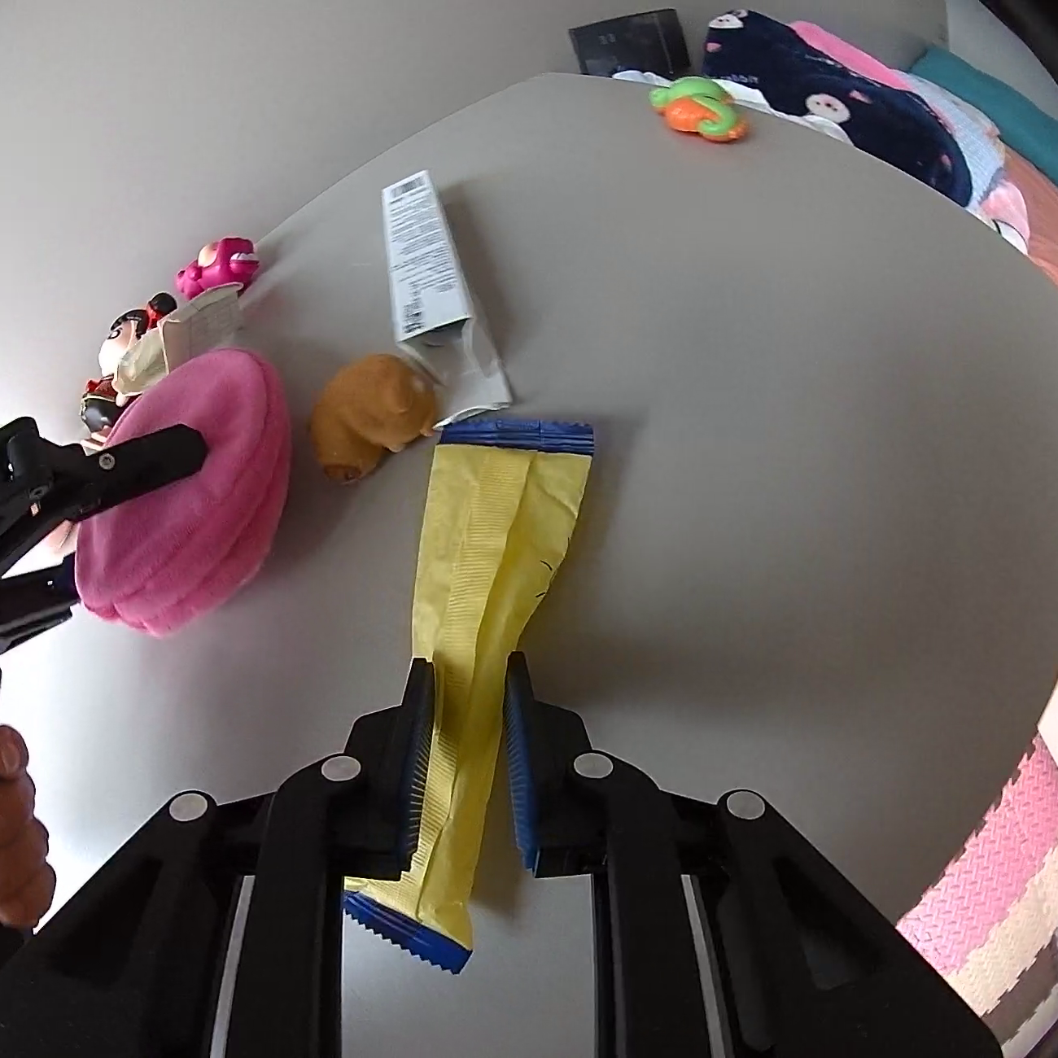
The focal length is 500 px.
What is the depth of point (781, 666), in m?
0.108
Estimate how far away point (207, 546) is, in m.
0.131
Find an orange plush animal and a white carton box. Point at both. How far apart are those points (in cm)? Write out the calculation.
Orange plush animal: at (378, 402), depth ~ 15.0 cm
White carton box: at (437, 321), depth ~ 15.6 cm
Offset in the image plane ~ 3.5 cm
Depth offset = 15.6 - 15.0 = 0.6 cm
Straight-line distance = sqrt(offset in the image plane**2 + depth offset**2) = sqrt(3.5**2 + 0.6**2) = 3.6 cm
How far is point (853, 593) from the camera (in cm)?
10.6
